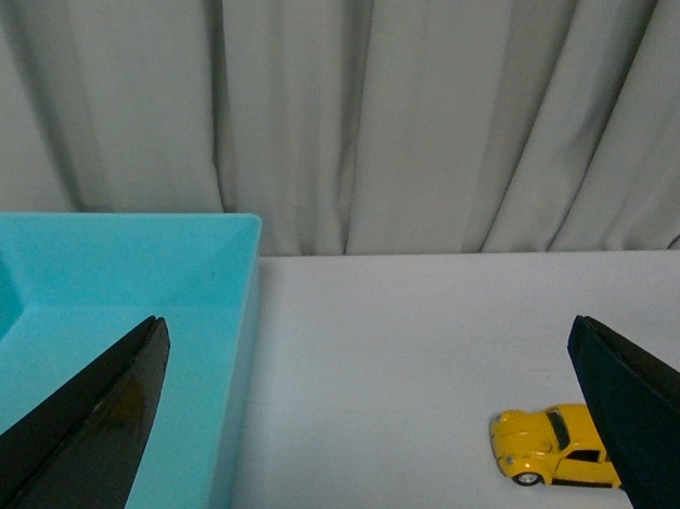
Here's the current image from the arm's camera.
Q1. Along the direction of approach, how far does the toy at column 548, row 446 lie ahead of the tips? No need to be exact. Reply in plain English.
A1. Only counting the approach direction, the toy at column 548, row 446 is forward of the fingertip plane by 5 in.

Q2. Report the horizontal and vertical correction that brings the gripper in line with the toy at column 548, row 446. No need to be exact. Reply in plain English.
A2. For the TCP to aim directly at the toy at column 548, row 446, the required in-plane correction is 6 in to the right and 9 in down.

